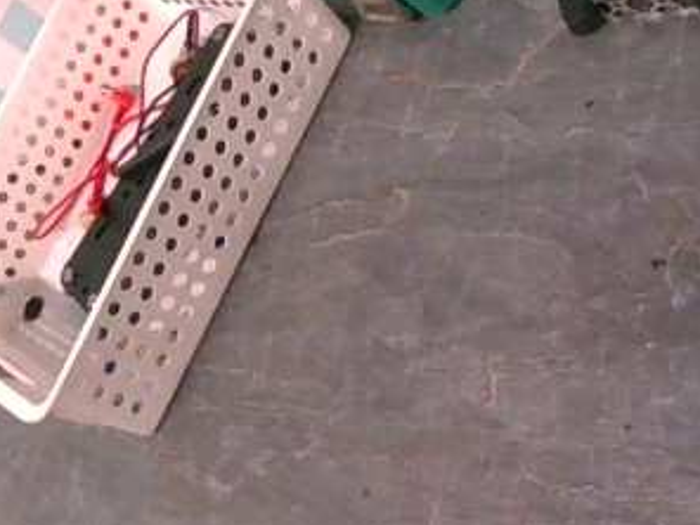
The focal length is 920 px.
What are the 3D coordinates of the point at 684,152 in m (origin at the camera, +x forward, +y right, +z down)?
(0.404, 0.139, -0.046)

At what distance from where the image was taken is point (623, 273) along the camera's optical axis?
0.398 metres

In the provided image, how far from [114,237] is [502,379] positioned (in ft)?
0.862

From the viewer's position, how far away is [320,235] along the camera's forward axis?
506 mm

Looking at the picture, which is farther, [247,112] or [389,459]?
[247,112]

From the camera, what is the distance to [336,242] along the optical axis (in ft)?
1.630

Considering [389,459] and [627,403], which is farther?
[389,459]

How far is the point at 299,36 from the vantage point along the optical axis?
0.522m

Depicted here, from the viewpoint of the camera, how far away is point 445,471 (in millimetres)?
408

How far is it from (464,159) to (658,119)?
0.093 metres

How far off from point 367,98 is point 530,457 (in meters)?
0.229

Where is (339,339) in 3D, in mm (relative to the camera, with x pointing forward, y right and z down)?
(470, -6, 39)

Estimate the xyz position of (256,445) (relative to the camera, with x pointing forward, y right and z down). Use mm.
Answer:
(474, -49, 96)

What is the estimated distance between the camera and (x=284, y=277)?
0.507m

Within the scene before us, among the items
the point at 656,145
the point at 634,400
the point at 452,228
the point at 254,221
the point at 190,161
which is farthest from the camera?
the point at 254,221

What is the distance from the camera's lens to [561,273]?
415 mm

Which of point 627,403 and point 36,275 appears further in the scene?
point 36,275

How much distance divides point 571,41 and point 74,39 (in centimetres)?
34.1

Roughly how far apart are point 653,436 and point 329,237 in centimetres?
20.3

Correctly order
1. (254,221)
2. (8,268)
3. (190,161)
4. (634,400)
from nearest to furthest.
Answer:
(634,400), (190,161), (254,221), (8,268)

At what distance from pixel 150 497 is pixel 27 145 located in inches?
10.46

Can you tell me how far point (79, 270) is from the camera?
0.568m

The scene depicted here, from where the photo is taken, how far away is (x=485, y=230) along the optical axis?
0.446m
